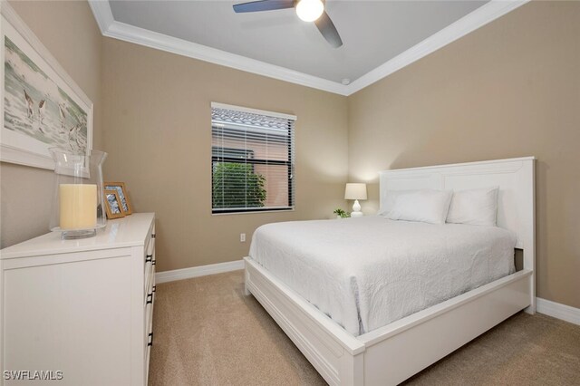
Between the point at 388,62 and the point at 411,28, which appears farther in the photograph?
the point at 388,62

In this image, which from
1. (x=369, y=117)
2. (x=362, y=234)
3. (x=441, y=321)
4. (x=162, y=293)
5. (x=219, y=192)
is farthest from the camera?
(x=369, y=117)

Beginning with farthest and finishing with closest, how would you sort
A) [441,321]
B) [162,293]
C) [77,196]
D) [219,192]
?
[219,192] → [162,293] → [441,321] → [77,196]

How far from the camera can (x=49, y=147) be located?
4.29 ft

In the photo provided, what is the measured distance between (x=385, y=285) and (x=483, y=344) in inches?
42.7

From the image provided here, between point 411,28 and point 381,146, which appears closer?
point 411,28

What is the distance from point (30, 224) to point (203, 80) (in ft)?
8.06

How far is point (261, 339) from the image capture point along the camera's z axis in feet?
5.68

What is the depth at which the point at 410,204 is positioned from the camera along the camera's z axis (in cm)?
251

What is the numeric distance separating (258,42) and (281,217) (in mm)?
2271

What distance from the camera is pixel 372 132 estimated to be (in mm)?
3693

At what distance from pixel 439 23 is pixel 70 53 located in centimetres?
335

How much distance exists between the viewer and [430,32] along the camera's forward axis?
271cm

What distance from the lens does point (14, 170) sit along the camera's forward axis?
1033 mm

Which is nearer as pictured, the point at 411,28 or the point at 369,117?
the point at 411,28

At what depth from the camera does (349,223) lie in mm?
2348

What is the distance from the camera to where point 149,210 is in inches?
108

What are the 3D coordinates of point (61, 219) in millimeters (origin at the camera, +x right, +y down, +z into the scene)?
(-1001, 117, 1052)

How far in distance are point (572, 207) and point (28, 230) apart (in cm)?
355

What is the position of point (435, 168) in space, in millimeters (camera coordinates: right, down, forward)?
(1668, -275, 2758)

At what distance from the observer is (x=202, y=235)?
3.03 metres

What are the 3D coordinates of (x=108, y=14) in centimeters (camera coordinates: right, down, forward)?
(-178, -175, 236)

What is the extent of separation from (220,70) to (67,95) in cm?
191
